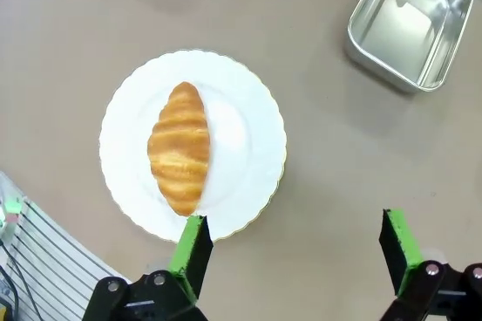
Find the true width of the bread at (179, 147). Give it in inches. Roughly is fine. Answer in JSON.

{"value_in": 3}

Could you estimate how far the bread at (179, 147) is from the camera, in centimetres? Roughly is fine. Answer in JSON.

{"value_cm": 31}

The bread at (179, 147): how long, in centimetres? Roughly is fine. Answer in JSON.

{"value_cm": 14}

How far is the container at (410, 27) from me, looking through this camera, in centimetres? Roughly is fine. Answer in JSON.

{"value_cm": 38}

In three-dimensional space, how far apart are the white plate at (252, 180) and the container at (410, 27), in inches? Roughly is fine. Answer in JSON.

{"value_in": 11}

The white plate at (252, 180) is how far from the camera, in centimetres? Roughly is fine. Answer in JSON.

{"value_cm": 35}

